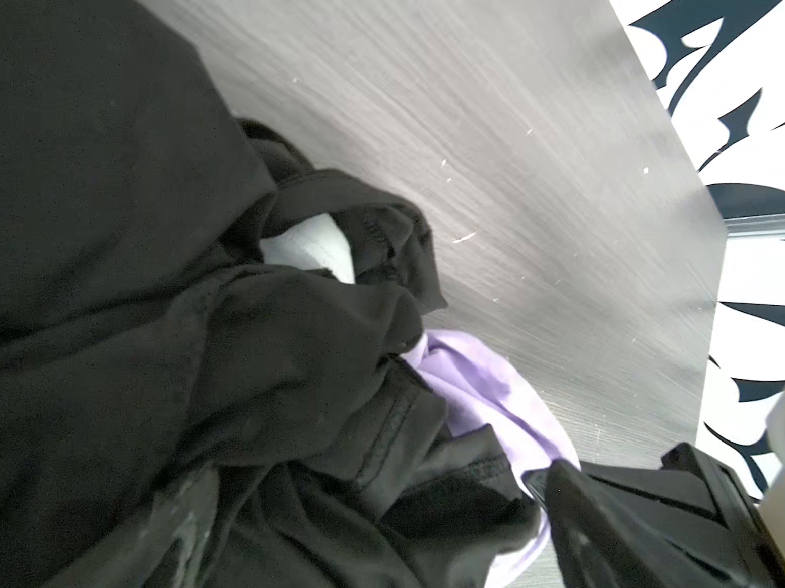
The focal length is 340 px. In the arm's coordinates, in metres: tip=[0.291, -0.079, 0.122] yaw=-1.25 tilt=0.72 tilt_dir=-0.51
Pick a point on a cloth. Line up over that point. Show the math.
Cloth: pixel (500, 401)
Spot straight below the gripper: (261, 387)
Offset right in the image ≈ 0.103 m
Offset up in the image ≈ -0.006 m
Image right, in the arm's axes = (cos(yaw), sin(yaw)) = (cos(-1.25), sin(-1.25)) = (0.315, -0.949)
Image up, in the arm's axes = (-sin(yaw), cos(yaw)) = (0.949, 0.315)
Move = offset right * image right + offset up * image up = 0.103 * (0.315, -0.949) + (-0.006) * (0.949, 0.315) = (0.027, -0.100) m
New position = tip + move = (0.291, -0.079) + (0.027, -0.100) = (0.318, -0.179) m
Distance to move = sqrt(0.027^2 + (-0.100)^2) = 0.104 m
Lined up to begin with (within 0.02 m)? 0.104 >= 0.02, so no
